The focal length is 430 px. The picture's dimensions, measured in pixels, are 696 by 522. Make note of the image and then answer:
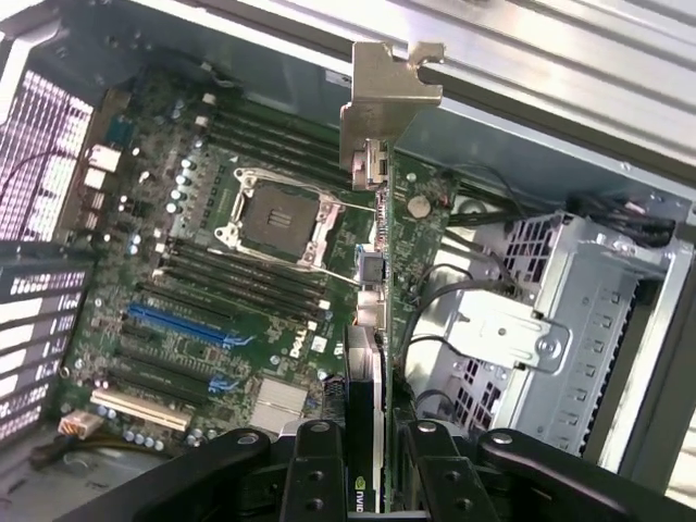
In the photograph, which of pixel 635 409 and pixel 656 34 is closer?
pixel 635 409

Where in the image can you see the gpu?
(377, 249)

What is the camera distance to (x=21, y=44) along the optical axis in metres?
0.241

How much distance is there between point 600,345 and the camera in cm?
31.3

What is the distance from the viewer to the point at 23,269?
292 mm

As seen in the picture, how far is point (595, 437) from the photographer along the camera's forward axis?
0.308 metres

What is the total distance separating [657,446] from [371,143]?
0.245 metres

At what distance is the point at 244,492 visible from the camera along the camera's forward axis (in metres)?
0.092

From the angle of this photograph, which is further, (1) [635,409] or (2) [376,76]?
(1) [635,409]

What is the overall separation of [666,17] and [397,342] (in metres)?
0.407

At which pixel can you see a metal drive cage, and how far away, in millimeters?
(567, 326), 311 millimeters

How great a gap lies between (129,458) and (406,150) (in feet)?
1.183

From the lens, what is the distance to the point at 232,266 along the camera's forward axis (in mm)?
380

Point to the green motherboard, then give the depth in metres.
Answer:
(218, 272), 0.380 metres

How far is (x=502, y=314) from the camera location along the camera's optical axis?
0.309 metres

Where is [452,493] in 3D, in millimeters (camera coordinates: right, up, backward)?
(19, -41, -76)

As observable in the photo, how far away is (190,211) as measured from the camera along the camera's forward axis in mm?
379

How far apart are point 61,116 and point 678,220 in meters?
0.420

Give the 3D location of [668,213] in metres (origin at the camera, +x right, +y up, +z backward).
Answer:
(0.208, 0.034, -0.274)

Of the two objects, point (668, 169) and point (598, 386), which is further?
point (598, 386)
